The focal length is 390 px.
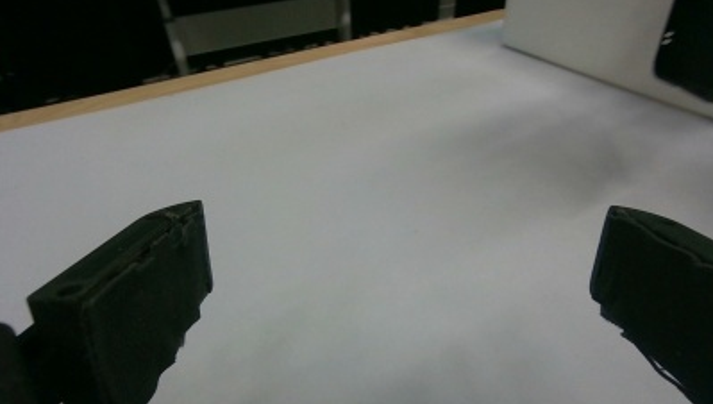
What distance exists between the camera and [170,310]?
0.075 m

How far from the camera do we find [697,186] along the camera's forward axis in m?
0.254

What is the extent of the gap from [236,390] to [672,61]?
0.285m

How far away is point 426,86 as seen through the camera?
387 millimetres

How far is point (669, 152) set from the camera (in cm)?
28.7

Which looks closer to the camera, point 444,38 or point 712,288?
point 712,288

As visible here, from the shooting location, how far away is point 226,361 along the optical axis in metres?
0.169

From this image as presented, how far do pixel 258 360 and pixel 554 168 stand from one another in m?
0.232

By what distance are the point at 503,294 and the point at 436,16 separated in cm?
276.2

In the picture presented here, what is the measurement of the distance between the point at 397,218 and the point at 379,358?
91 mm

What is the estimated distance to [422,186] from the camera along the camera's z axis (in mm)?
261

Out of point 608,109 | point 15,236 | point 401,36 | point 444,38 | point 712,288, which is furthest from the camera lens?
point 401,36

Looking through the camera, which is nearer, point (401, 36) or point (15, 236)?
point (15, 236)

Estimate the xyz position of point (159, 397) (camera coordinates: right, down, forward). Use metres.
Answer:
(-0.080, 0.079, 0.157)

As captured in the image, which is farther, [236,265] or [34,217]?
[34,217]

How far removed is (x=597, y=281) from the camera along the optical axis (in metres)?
0.087

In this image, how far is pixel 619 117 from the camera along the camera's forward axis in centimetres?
33.0

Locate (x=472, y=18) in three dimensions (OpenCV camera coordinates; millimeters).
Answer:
(185, -291, 611)

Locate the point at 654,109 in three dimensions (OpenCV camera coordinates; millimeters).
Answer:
(266, -82, 338)

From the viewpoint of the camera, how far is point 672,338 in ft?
0.230

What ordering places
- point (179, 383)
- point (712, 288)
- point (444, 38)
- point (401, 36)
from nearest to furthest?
point (712, 288) < point (179, 383) < point (444, 38) < point (401, 36)

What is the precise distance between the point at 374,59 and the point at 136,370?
0.434 m
